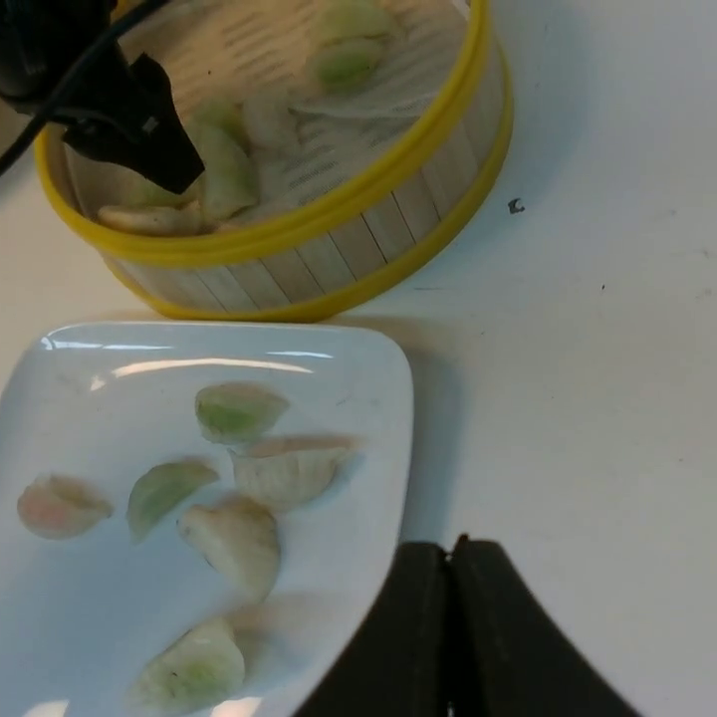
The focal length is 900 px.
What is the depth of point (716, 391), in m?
0.39
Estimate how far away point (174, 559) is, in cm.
41.6
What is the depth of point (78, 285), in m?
0.53
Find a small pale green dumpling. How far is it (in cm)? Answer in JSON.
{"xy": [171, 481], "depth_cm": 43.0}
